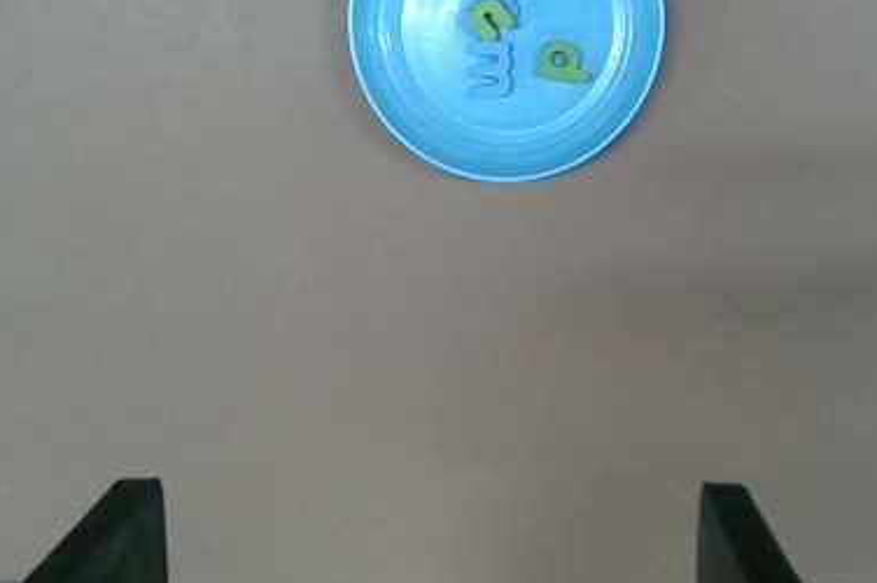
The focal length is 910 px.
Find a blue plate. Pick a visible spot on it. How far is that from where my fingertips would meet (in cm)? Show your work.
Where the fingertips would meet: pixel (431, 533), depth ~ 16.4 cm
Blue plate: pixel (435, 78), depth ~ 59.4 cm
Ahead = object depth - fingertip depth = 59.4 - 16.4 = 43.0 cm
Right of the fingertips ~ -2.4 cm
Down from the fingertips ~ -13.7 cm
Distance = sqrt(ahead**2 + right**2 + down**2) = sqrt(43.0**2 + (-2.4)**2 + (-13.7)**2) = 45.2 cm
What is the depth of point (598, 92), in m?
0.586
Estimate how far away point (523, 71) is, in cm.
59.1
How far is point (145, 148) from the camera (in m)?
0.609
